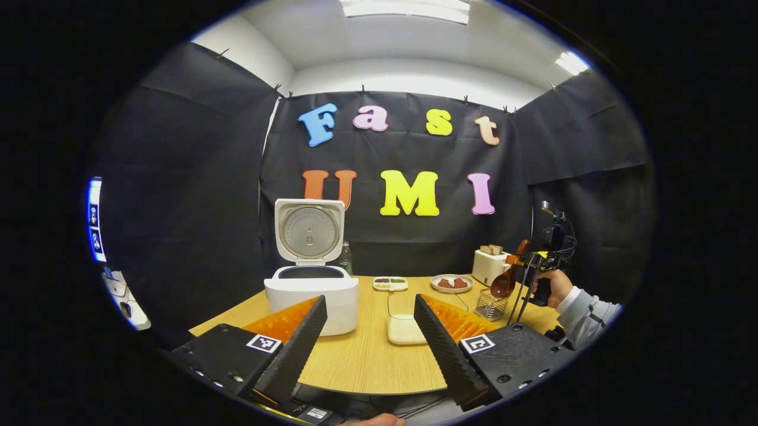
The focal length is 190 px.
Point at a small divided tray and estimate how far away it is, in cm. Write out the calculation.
Position in the image: (390, 284)
Opposite edges: (372, 284), (408, 284)
Size in pixels = 408 − 372 = 36 px
Actual size ≈ 14.8 cm
Depth = focal length × actual size / size in pixels = 190 × 14.8 / 36 = 78.1 cm
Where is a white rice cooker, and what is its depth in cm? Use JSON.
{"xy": [310, 291], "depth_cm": 34.0}
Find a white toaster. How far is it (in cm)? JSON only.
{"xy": [488, 266], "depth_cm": 65.0}
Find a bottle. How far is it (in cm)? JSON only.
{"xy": [346, 258], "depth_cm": 76.7}
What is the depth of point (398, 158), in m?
1.02
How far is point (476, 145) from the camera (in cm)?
98.2
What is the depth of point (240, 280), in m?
0.73
